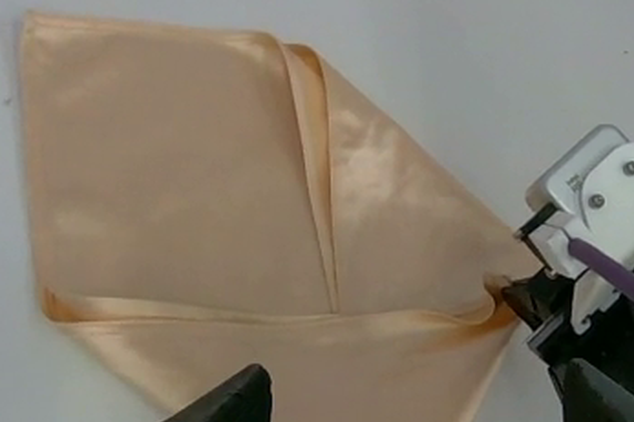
The cloth has a width of 328 mm.
The cloth is at a depth of 420 mm.
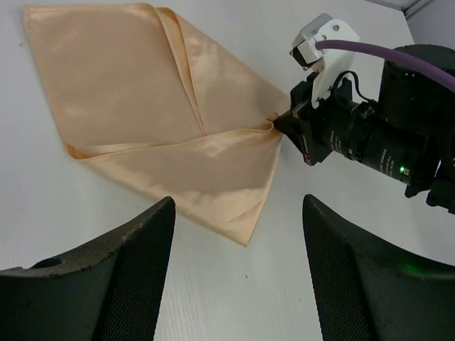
The cloth is at a depth of 389 mm.
